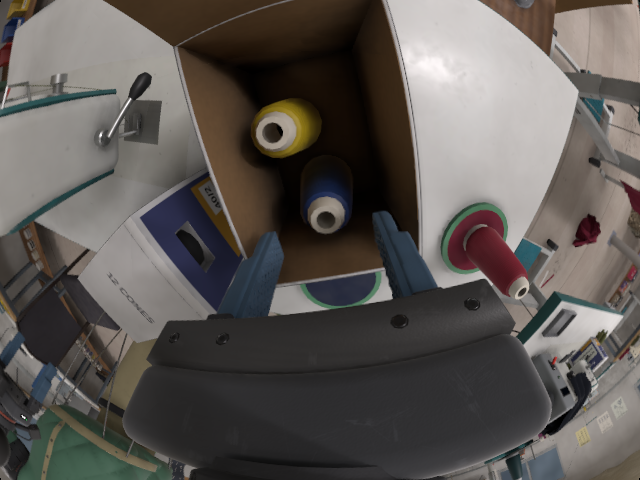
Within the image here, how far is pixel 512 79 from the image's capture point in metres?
0.189

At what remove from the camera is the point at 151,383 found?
49 millimetres

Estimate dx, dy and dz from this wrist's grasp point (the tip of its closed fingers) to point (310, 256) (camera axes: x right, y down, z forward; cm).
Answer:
(-1.1, 1.6, 3.2)

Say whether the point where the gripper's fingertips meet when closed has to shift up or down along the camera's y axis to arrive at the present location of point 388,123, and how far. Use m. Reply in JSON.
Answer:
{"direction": "up", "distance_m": 0.079}

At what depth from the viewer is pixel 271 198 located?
0.226m

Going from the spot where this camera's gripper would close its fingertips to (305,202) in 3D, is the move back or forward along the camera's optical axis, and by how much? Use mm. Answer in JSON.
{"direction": "forward", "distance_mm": 26}

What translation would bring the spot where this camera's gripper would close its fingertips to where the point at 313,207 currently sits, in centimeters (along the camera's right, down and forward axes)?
(-0.8, -2.0, 1.7)

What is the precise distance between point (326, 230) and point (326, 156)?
0.338 ft

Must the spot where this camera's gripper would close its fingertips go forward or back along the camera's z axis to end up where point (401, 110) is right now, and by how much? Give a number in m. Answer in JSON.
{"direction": "back", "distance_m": 0.039}

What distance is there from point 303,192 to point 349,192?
0.037m

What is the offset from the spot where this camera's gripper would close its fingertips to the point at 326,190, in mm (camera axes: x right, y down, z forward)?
(1, -33, 21)

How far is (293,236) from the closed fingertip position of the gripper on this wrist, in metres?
0.074

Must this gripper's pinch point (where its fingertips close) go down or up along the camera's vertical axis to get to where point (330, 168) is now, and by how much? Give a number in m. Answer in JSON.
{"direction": "up", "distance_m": 0.061}

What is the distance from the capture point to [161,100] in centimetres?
22.2

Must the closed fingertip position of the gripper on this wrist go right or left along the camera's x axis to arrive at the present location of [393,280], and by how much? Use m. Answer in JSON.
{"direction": "right", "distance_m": 0.026}

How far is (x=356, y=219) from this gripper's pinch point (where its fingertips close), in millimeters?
77

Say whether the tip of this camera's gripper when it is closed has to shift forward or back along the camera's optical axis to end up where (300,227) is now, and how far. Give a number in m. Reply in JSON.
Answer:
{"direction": "forward", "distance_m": 0.081}

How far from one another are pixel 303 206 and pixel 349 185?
0.164ft

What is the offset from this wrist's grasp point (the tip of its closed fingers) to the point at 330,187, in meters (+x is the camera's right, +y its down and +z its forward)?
(0.004, -0.036, 0.023)

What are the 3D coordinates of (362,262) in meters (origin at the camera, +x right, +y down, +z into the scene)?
(0.029, 0.016, 0.164)
